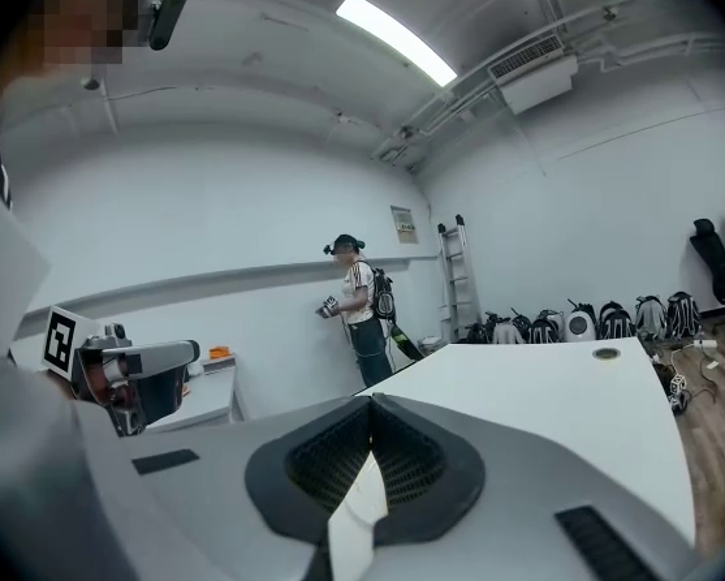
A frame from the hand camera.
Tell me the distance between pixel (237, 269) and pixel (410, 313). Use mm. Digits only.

1960

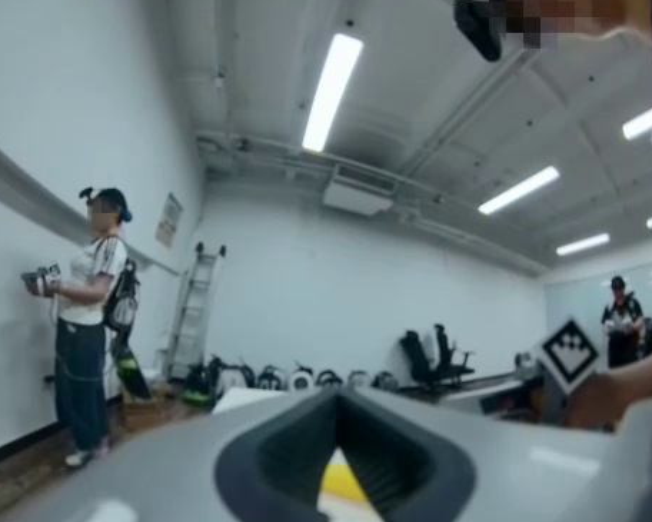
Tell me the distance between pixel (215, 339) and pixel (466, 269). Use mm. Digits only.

4687

